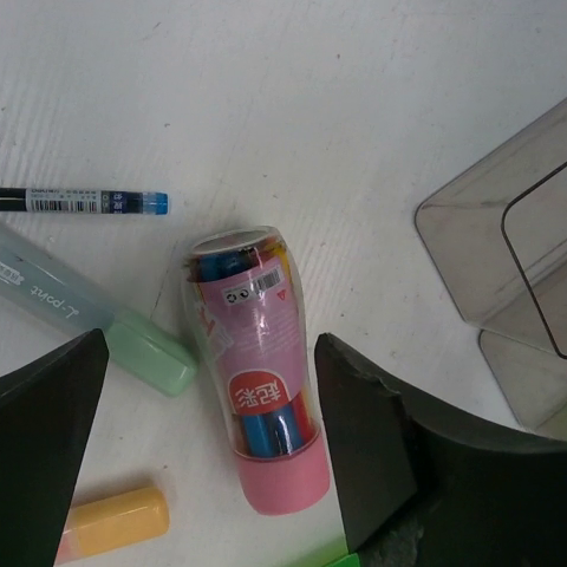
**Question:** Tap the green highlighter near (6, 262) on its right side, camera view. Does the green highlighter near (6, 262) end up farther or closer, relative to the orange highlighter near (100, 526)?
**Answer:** farther

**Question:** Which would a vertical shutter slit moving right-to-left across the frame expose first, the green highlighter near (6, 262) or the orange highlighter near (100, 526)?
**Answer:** the orange highlighter

